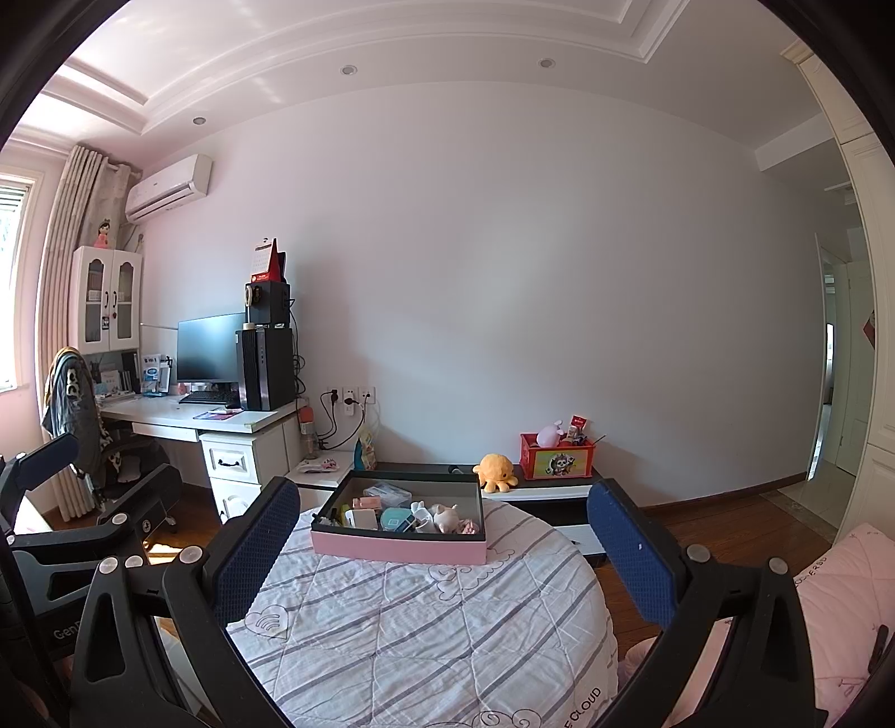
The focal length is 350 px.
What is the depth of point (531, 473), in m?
1.51
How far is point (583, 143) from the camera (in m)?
1.49
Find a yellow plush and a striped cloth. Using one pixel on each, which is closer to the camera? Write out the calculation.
Yellow plush: pixel (495, 469), depth ~ 142.6 cm
Striped cloth: pixel (510, 640), depth ~ 32.2 cm
Depths: 32.2 < 142.6
Answer: striped cloth
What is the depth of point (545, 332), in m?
1.63
